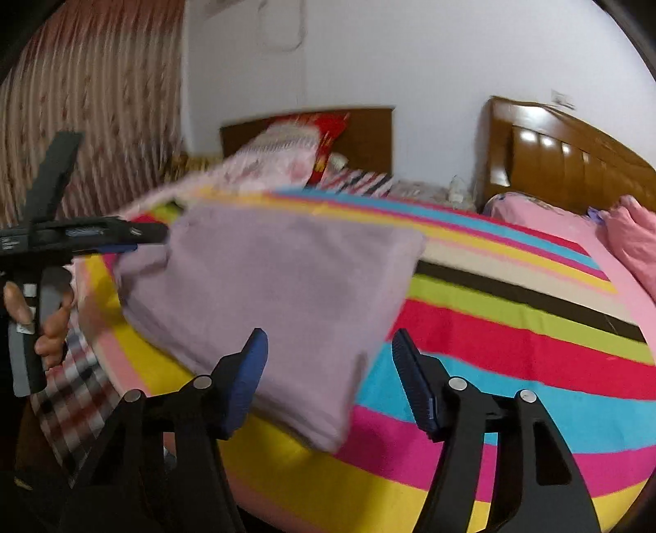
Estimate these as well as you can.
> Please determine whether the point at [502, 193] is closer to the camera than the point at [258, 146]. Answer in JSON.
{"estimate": true}
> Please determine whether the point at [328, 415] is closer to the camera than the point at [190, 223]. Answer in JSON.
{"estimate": true}
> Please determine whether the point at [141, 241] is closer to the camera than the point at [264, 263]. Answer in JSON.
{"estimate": true}
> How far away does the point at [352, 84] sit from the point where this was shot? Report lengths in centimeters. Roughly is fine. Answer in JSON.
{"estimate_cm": 134}
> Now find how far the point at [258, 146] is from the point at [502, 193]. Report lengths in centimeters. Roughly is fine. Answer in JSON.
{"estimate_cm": 147}
